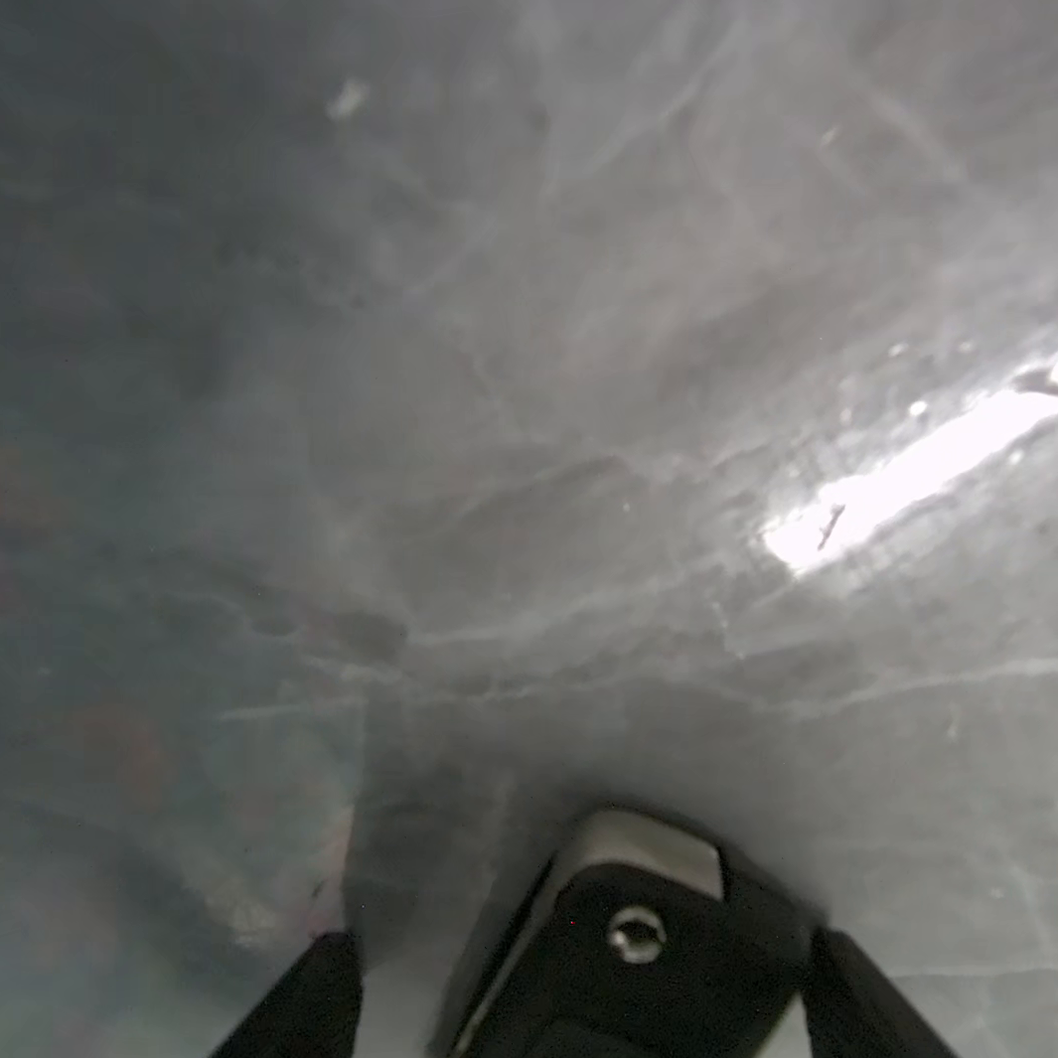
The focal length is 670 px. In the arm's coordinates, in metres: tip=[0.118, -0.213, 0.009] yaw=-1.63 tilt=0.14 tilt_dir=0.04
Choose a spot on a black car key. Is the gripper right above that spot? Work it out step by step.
Black car key: pixel (648, 975)
Where the gripper would land: (594, 964)
Gap right in the image ≈ 0.006 m
Gap up in the image ≈ 0.013 m
Image right, in the arm's axes = (cos(yaw), sin(yaw)) = (cos(-1.63), sin(-1.63)) = (-0.059, -0.998)
Image up, in the arm's axes = (-sin(yaw), cos(yaw)) = (0.998, -0.059)
Move = gap right * image right + gap up * image up = 0.006 * (-0.059, -0.998) + 0.013 * (0.998, -0.059) = (0.013, -0.007) m
Goal = tip + move = (0.118, -0.213) + (0.013, -0.007) = (0.131, -0.220) m
Distance to move = sqrt(0.013^2 + (-0.007)^2) = 0.015 m
Lined up (within 0.02 m)? 0.015 < 0.02, so yes
